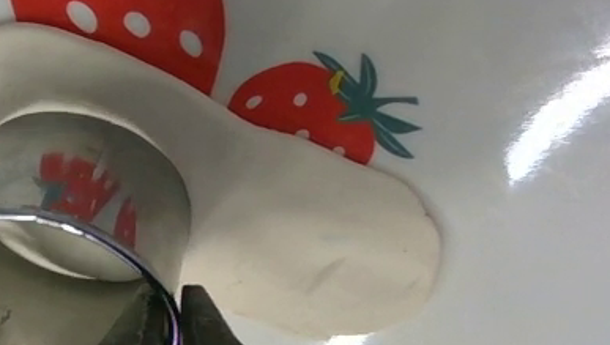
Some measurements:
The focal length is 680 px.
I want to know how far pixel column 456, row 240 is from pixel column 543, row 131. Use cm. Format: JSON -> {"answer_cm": 3.2}
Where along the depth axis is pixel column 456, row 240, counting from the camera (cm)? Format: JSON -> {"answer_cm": 16.2}
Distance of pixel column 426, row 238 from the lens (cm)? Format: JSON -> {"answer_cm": 16.1}
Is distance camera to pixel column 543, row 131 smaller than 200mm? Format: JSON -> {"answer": true}
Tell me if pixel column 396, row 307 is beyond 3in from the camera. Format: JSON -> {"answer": true}
